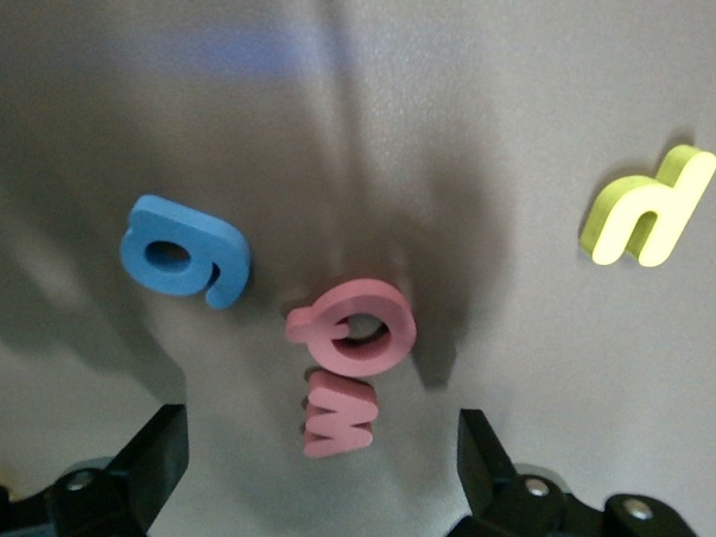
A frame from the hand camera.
For the shortest reach from an image edge to the small blue letter at [178, 251], should the arm enter from the right or left edge? left
For a person standing where the camera is and facing the same way, which hand, left or right, is nearer to the small blue letter at [178, 251]? left
Suppose the arm on whichever side of the frame is closer handles the yellow letter at [666, 197]. Is that the left-side arm? no
If the yellow letter at [666, 197] had to be moved to sit on the centre marker, should it go left or right? left
